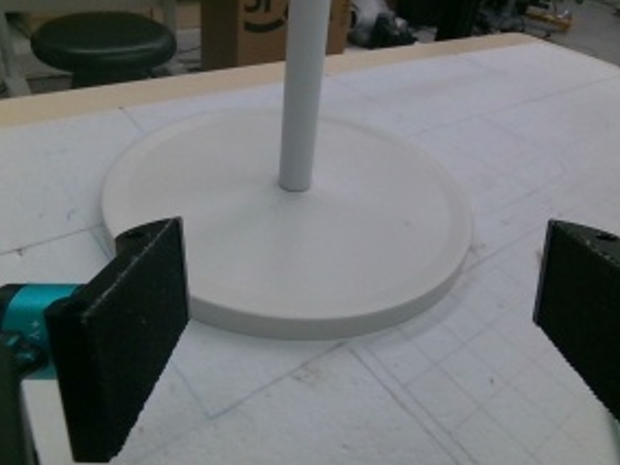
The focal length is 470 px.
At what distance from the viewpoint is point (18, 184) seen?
0.267 m

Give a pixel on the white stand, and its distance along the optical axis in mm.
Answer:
(291,232), 242 mm

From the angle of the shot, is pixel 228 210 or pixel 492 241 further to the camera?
pixel 492 241

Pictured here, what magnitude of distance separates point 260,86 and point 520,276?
0.936ft

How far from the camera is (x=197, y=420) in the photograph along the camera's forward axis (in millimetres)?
167

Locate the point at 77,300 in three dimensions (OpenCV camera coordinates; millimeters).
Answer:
(-34, 10, 69)

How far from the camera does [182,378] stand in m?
0.179

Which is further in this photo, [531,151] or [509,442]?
[531,151]

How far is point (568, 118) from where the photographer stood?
459mm

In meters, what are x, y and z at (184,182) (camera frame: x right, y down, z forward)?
(-0.071, -0.028, 0.267)

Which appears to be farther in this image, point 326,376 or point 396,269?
point 396,269

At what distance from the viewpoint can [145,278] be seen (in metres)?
0.083

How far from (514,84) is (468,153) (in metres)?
0.217

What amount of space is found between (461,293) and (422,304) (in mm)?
30

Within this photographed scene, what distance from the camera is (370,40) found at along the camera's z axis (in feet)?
7.769

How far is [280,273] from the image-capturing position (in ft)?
0.710

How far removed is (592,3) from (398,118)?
16.575 ft

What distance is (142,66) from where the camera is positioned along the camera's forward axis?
104.6cm
